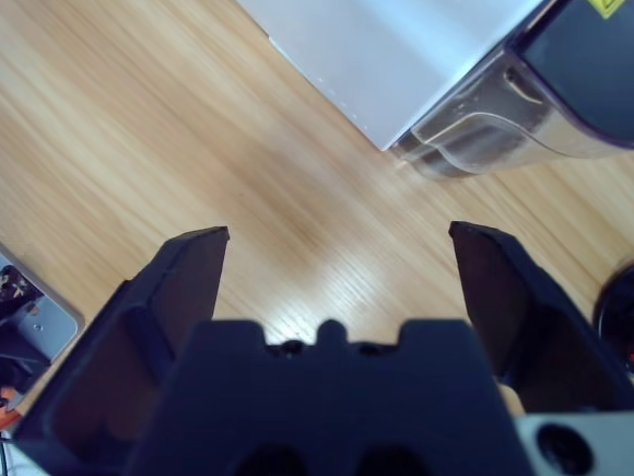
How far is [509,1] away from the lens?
0.293 feet

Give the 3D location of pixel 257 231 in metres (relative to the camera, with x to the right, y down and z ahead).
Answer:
(-0.049, -0.005, 0.271)

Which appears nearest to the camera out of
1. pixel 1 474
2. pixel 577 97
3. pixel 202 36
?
pixel 577 97

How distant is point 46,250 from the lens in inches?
10.61

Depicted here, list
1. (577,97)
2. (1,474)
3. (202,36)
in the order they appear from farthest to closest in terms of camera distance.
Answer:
(1,474) > (202,36) > (577,97)

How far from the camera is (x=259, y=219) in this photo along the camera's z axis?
0.27 meters

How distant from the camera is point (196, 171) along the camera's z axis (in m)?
0.27

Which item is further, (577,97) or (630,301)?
(630,301)

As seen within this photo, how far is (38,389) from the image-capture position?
0.28 m

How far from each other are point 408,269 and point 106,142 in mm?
265

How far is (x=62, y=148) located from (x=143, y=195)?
72mm

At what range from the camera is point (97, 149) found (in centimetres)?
26.4

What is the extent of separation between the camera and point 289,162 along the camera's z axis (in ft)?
0.88

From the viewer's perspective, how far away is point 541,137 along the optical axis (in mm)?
121

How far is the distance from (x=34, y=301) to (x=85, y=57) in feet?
0.64

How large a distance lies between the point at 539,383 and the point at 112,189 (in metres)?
0.30

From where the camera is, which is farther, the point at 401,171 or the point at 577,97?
the point at 401,171

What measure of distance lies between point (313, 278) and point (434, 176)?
0.425ft

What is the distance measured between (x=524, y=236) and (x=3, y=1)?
470mm

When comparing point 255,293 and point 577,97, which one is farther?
point 255,293

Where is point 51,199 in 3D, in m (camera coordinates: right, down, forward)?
(-0.212, -0.031, 0.267)

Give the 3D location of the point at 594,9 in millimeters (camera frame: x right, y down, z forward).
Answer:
(89, -74, 98)

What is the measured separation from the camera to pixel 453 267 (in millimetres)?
275
